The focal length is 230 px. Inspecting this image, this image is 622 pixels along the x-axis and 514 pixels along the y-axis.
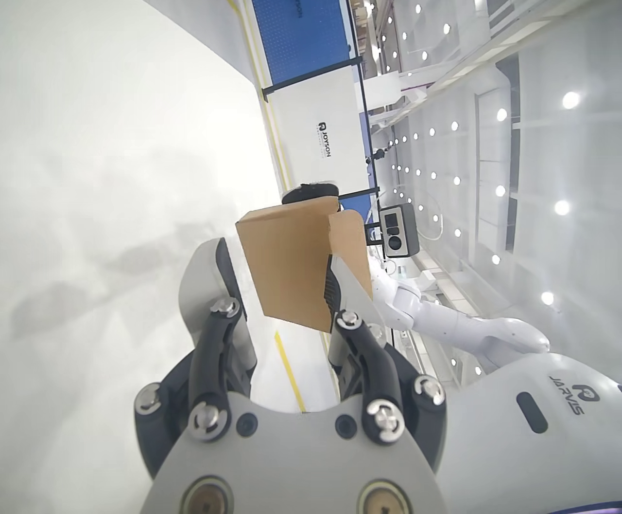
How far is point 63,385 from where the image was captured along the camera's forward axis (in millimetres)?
145

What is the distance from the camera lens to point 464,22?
3493 mm

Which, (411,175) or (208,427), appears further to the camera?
(411,175)

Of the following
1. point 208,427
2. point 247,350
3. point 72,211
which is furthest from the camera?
point 72,211

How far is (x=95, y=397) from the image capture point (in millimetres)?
165

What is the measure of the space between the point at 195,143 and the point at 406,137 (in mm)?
7121

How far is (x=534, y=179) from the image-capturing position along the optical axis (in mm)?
3619

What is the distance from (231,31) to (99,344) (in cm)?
293.3

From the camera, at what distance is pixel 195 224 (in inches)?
12.34

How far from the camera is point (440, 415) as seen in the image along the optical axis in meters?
0.062

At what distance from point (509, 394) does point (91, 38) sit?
27.93 inches

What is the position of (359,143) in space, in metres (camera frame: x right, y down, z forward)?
(0.711, -1.343, 2.629)

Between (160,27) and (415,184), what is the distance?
23.874 feet

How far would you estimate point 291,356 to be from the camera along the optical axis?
2.301m

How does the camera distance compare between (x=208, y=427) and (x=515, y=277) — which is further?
(x=515, y=277)

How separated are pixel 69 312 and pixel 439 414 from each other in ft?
0.733

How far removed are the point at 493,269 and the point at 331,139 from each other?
4865mm

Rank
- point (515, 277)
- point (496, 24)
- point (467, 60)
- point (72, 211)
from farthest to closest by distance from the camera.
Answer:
point (515, 277) > point (467, 60) > point (496, 24) > point (72, 211)

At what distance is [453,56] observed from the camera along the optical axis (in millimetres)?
3944

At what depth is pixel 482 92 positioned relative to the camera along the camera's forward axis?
4.037 m

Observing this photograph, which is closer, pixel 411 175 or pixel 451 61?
pixel 451 61

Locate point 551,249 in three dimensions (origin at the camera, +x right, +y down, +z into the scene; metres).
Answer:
(4.321, -0.194, 3.657)

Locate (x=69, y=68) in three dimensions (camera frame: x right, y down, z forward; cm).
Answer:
(-18.5, -15.6, 16.6)
